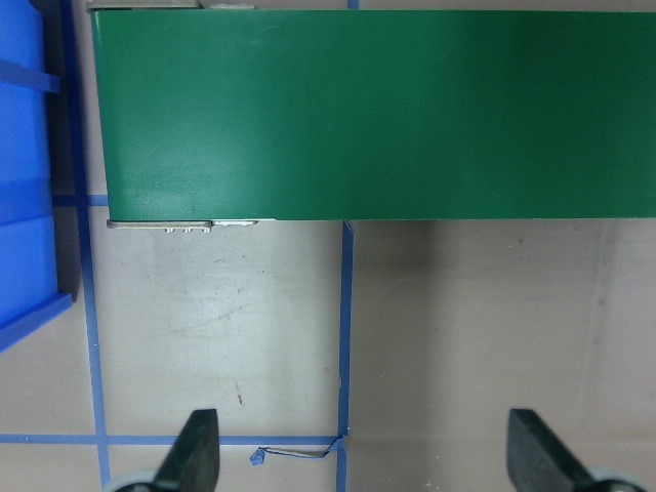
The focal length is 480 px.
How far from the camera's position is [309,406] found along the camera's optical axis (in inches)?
18.52

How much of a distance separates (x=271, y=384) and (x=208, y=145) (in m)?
0.241

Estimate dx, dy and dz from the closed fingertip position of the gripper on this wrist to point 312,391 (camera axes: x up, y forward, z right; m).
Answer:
(-0.083, 0.307, -0.031)

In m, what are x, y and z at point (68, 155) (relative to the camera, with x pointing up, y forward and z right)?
(0.082, 0.417, -0.231)

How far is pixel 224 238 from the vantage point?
0.436 metres

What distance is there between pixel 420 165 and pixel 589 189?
13.1cm

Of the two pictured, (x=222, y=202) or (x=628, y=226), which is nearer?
(x=222, y=202)

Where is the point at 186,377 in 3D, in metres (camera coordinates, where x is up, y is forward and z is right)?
(-0.126, 0.462, -0.141)

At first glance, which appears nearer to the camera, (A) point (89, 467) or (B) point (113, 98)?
(B) point (113, 98)

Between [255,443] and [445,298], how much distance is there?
23.7 cm

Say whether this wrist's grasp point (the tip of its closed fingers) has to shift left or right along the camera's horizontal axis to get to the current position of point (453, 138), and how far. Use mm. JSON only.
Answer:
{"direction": "right", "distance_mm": 79}

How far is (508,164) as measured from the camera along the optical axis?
35.9cm

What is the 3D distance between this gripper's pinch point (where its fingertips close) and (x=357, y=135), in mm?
239

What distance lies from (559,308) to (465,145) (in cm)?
20.5

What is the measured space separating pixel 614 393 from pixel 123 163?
19.71 inches

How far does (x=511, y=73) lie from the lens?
0.346 m

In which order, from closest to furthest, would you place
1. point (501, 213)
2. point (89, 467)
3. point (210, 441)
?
point (210, 441) < point (501, 213) < point (89, 467)

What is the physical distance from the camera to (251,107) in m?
0.347

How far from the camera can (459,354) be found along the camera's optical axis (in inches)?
18.24

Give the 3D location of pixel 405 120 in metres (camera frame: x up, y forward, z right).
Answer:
(0.094, 0.352, 0.055)

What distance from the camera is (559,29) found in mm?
341

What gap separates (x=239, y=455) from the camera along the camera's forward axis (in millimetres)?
479

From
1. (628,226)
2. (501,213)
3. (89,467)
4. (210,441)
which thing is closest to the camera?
(210,441)

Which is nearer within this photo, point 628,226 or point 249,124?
point 249,124

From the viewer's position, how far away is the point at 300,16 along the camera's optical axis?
336 mm

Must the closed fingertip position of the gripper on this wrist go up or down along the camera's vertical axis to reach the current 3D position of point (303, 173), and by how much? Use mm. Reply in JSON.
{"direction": "up", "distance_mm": 113}

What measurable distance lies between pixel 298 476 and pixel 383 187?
1.032 ft
